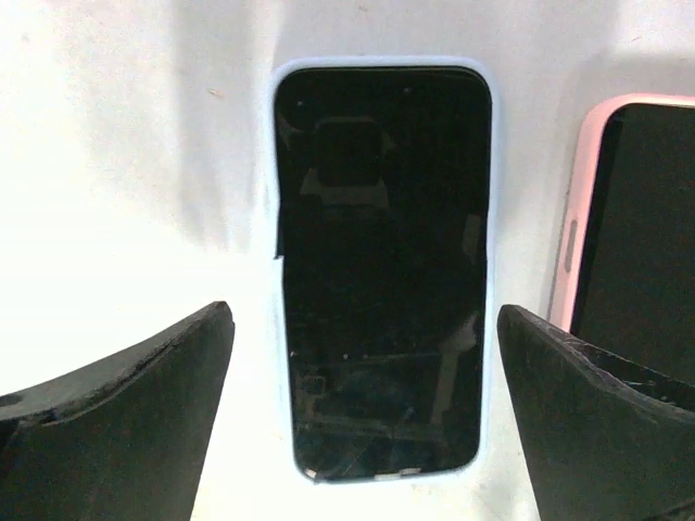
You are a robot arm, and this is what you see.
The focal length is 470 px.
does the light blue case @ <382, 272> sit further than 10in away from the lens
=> No
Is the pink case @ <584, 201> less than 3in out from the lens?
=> No
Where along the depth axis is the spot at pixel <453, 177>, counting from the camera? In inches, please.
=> 6in
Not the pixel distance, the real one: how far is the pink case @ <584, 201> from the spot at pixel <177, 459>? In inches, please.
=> 6in
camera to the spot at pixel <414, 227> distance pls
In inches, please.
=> 6in
